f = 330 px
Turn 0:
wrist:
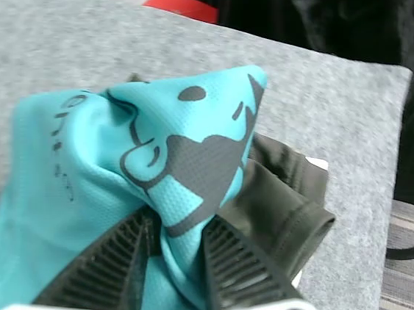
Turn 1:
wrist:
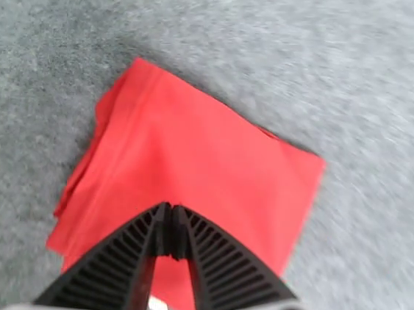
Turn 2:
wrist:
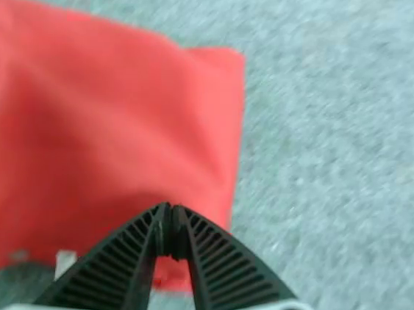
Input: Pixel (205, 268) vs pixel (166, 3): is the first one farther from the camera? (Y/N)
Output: N
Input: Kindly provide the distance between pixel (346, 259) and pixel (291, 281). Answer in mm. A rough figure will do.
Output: The direct distance between pixel (346, 259) and pixel (291, 281) works out to 33 mm.
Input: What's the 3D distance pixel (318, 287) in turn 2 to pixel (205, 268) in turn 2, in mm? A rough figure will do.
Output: The actual distance between pixel (318, 287) in turn 2 and pixel (205, 268) in turn 2 is close to 111 mm.
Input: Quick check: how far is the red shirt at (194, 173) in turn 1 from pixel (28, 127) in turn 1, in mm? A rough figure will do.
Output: The real-world distance between the red shirt at (194, 173) in turn 1 and pixel (28, 127) in turn 1 is approximately 136 mm.
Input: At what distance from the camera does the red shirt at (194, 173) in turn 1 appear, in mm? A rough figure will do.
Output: Looking through the camera, the red shirt at (194, 173) in turn 1 is about 235 mm away.
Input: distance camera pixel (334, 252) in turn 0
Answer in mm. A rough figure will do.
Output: The camera is separated from pixel (334, 252) in turn 0 by 263 mm.
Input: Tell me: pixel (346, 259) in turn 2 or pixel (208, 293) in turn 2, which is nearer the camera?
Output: Of pixel (346, 259) in turn 2 and pixel (208, 293) in turn 2, the one in front from the camera's view is pixel (208, 293) in turn 2.
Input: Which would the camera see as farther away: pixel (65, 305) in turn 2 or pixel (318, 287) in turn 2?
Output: Depth comparison of pixel (65, 305) in turn 2 and pixel (318, 287) in turn 2: the farther is pixel (318, 287) in turn 2.
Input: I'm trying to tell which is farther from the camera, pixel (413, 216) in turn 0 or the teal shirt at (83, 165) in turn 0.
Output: Comparing how far pixel (413, 216) in turn 0 and the teal shirt at (83, 165) in turn 0 are from the camera, the farther is pixel (413, 216) in turn 0.
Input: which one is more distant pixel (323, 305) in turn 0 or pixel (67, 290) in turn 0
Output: Between pixel (323, 305) in turn 0 and pixel (67, 290) in turn 0, the one lying at greater depth is pixel (323, 305) in turn 0.
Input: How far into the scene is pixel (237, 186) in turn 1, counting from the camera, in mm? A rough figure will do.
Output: Pixel (237, 186) in turn 1 is at a depth of 242 mm.
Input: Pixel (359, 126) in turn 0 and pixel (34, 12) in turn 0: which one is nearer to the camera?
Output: Weighing pixel (359, 126) in turn 0 against pixel (34, 12) in turn 0 for camera distance, the nearer is pixel (359, 126) in turn 0.
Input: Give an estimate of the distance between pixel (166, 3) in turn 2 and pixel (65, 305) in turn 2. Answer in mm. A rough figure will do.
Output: As the crow flies, pixel (166, 3) in turn 2 to pixel (65, 305) in turn 2 is 246 mm.
